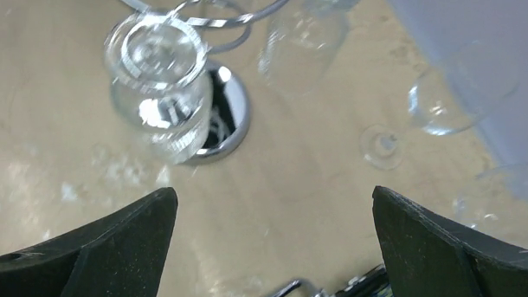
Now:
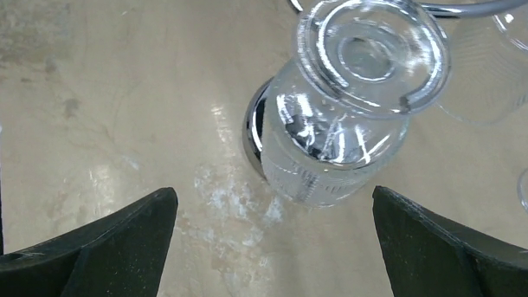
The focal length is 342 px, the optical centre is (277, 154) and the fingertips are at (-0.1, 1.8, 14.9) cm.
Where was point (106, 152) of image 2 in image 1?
[4, 142]
